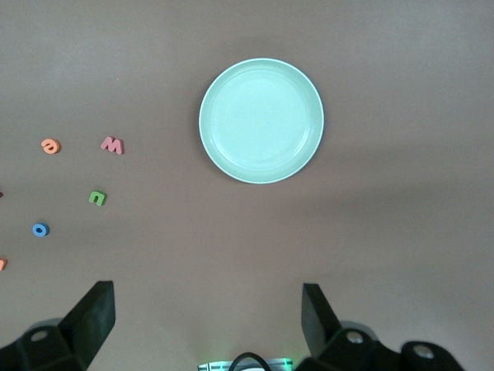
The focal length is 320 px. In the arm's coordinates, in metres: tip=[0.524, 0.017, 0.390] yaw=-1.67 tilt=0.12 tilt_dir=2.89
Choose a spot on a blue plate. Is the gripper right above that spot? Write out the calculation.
Blue plate: pixel (261, 111)
Going straight down, the gripper lands at: (227, 157)
Offset right in the image ~ 0.058 m
Offset up in the image ~ 0.075 m
Image right, in the arm's axes = (cos(yaw), sin(yaw)) = (cos(-1.67), sin(-1.67)) = (-0.099, -0.995)
Image up, in the arm's axes = (-sin(yaw), cos(yaw)) = (0.995, -0.099)
Move = offset right * image right + offset up * image up = 0.058 * (-0.099, -0.995) + 0.075 * (0.995, -0.099) = (0.069, -0.065) m
Target = tip + move = (0.524, 0.017) + (0.069, -0.065) = (0.593, -0.048) m
Distance to move = sqrt(0.069**2 + (-0.065)**2) = 0.095 m
Lined up (within 0.02 m)? 0.095 >= 0.02, so no
